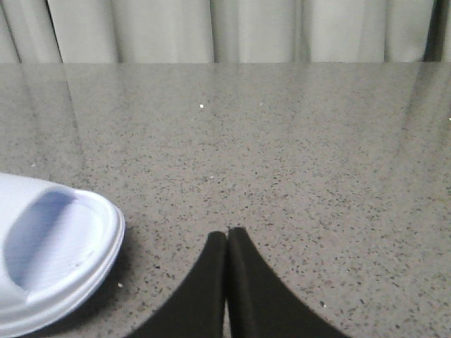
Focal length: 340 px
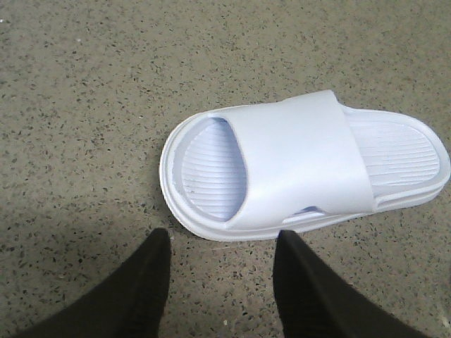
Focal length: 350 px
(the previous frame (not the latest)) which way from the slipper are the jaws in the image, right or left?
Right
